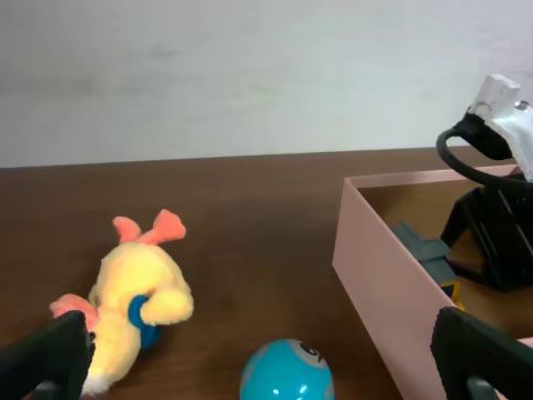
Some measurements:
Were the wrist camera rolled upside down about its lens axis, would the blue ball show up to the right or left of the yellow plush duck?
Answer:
left
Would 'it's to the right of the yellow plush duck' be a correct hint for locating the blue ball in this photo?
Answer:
yes
